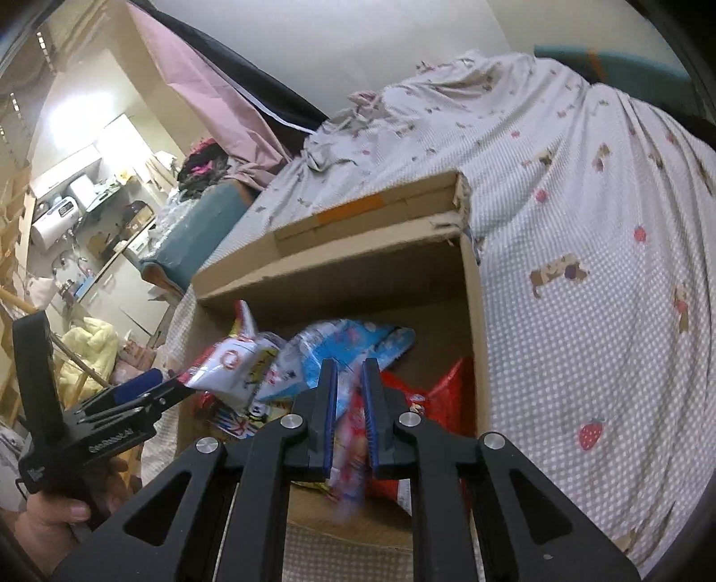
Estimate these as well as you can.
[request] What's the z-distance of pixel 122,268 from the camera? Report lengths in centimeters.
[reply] 196.1cm.
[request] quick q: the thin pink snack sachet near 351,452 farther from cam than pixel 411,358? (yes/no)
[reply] No.
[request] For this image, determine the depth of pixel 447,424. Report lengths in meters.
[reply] 0.130m.
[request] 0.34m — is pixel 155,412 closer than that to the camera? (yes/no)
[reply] Yes.
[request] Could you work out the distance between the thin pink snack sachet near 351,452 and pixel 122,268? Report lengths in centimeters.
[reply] 281.8cm.
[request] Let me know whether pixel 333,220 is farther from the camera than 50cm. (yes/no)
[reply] No.
